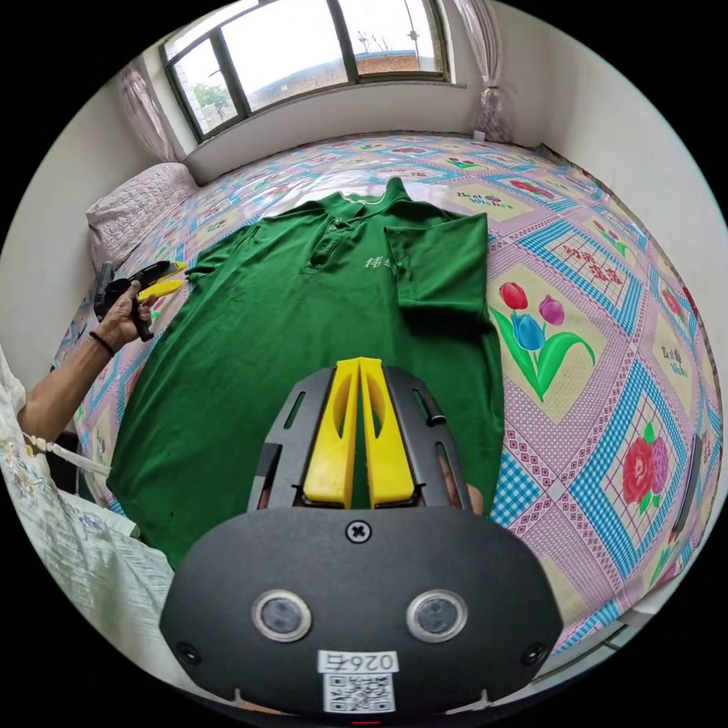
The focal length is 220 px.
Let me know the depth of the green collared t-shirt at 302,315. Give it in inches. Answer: I'd say 12.0 in.
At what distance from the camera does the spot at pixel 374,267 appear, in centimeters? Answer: Close to 32.7 cm.
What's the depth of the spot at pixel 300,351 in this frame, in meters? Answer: Approximately 0.279 m.
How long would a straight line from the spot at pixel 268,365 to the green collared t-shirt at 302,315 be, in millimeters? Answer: It's about 86 mm.
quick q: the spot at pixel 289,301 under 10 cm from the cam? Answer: nope
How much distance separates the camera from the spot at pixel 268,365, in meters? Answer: I'd estimate 0.278 m.
